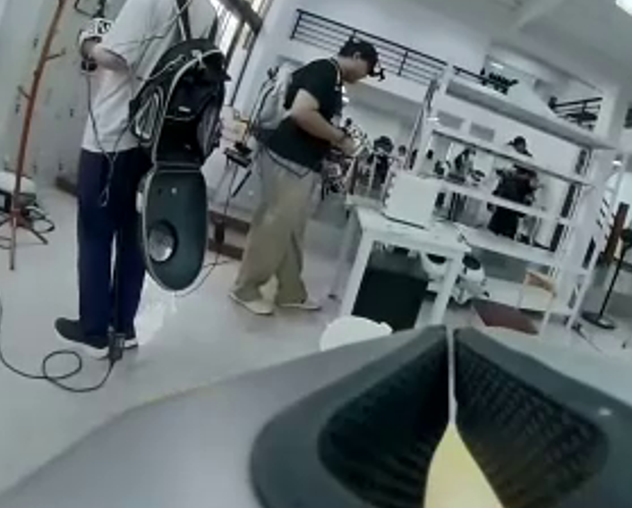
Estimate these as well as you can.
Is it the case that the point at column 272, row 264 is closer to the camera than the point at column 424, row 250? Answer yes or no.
no
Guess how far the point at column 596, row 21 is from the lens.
The point at column 596, row 21 has a depth from the camera of 1.82 metres.
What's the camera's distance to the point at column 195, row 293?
Seen from the camera, the point at column 195, row 293 lies at a depth of 2.28 metres.
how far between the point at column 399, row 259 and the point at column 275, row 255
The segment joining the point at column 399, row 259 and the point at column 275, row 255 has a length of 0.76 metres.
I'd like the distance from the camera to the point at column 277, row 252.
The distance between the lens and the point at column 277, row 252 is 2.14 metres.
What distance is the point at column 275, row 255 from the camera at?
The range from the camera to the point at column 275, row 255 is 2.15 metres.
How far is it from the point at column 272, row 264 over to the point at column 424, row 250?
The distance separating the point at column 272, row 264 and the point at column 424, row 250 is roughly 0.93 metres.
